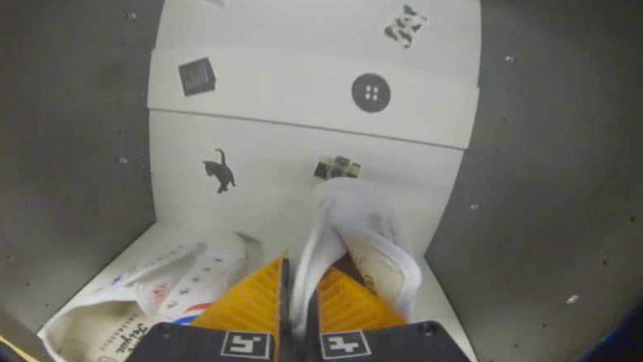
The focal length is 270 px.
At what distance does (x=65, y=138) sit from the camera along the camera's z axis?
120 millimetres

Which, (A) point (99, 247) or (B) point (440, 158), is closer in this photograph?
(A) point (99, 247)

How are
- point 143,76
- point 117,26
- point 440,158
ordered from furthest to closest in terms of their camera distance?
point 440,158
point 143,76
point 117,26

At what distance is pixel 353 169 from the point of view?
10.18 inches

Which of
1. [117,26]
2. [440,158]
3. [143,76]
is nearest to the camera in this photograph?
[117,26]

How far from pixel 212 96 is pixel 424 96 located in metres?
0.205

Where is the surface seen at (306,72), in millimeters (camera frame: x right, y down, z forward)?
(-12, -111, 224)

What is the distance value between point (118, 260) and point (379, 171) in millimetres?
276

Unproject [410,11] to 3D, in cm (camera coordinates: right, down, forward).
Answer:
(9.6, -18.6, 20.2)

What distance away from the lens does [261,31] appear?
0.206m

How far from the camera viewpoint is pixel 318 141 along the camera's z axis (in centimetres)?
24.9

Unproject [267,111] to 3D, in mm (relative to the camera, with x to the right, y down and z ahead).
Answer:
(-50, -73, 235)

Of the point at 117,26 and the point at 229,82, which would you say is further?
the point at 229,82

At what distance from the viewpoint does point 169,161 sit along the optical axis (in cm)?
24.8

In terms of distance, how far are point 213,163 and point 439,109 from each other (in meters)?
0.235

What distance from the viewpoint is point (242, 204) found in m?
0.269

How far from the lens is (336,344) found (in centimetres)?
7.0

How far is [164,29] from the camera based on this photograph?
0.634ft

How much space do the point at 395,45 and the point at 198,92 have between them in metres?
0.198

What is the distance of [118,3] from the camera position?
0.118 metres

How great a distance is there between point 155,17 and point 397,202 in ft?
1.097

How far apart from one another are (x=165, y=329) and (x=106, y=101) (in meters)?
0.202
